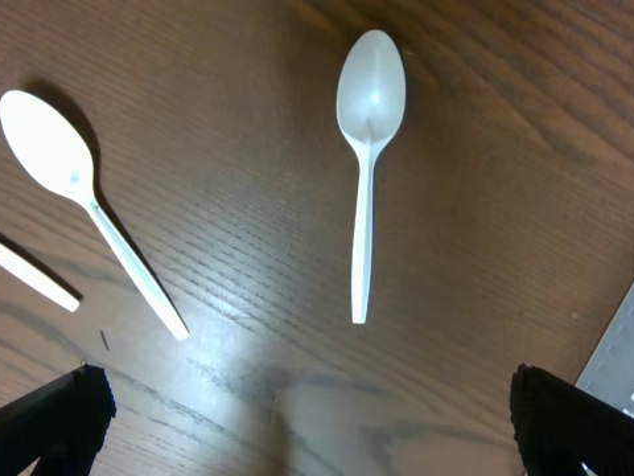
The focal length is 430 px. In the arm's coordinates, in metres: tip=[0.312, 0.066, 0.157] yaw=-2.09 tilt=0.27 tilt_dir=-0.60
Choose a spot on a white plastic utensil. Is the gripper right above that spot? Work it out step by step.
White plastic utensil: pixel (371, 86)
Going straight down, the gripper lands at: (296, 241)
Gap right in the image ~ 0.039 m
Gap up in the image ~ 0.089 m
Image right, in the arm's axes = (cos(yaw), sin(yaw)) = (cos(-2.09), sin(-2.09)) = (-0.496, -0.868)
Image up, in the arm's axes = (-sin(yaw), cos(yaw)) = (0.868, -0.496)
Move = gap right * image right + gap up * image up = 0.039 * (-0.496, -0.868) + 0.089 * (0.868, -0.496) = (0.058, -0.078) m
New position = tip + move = (0.312, 0.066) + (0.058, -0.078) = (0.370, -0.012) m
Distance to move = sqrt(0.058**2 + (-0.078)**2) = 0.097 m
Lined up (within 0.02 m)? 0.097 >= 0.02, so no
